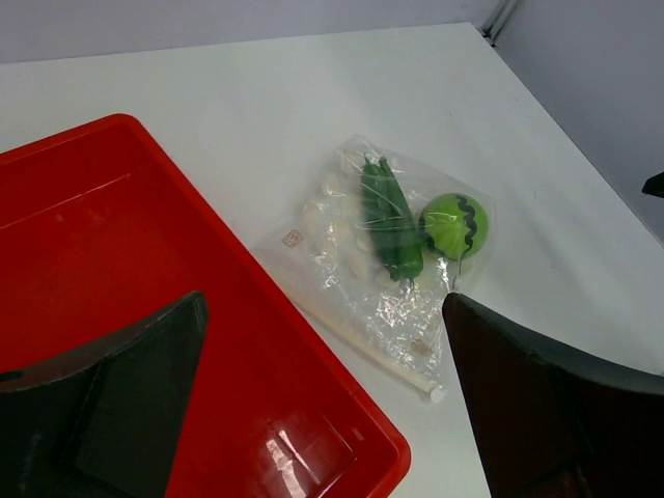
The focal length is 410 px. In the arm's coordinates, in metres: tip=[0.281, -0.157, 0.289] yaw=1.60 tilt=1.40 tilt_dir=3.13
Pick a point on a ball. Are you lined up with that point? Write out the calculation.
Ball: pixel (452, 220)
Going straight down, the gripper lands at: (256, 416)
Offset right in the image ≈ 0.194 m
Offset up in the image ≈ 0.208 m
Image right, in the arm's axes = (cos(yaw), sin(yaw)) = (cos(1.60), sin(1.60)) = (-0.029, 1.000)
Image up, in the arm's axes = (-sin(yaw), cos(yaw)) = (-1.000, -0.029)
Move = offset right × image right + offset up × image up = 0.194 × (-0.029, 1.000) + 0.208 × (-1.000, -0.029) = (-0.214, 0.188) m
Goal = tip + move = (0.281, -0.157) + (-0.214, 0.188) = (0.067, 0.031) m
Length of the move = √((-0.214)² + 0.188²) = 0.285 m
Lined up (within 0.02 m)? 0.285 ≥ 0.02, so no
